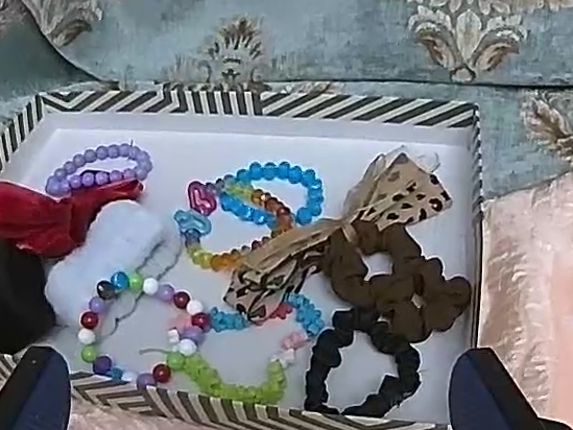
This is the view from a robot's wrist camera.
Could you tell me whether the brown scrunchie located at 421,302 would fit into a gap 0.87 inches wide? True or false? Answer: False
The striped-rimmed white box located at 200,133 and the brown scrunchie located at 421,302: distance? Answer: 8.5 inches
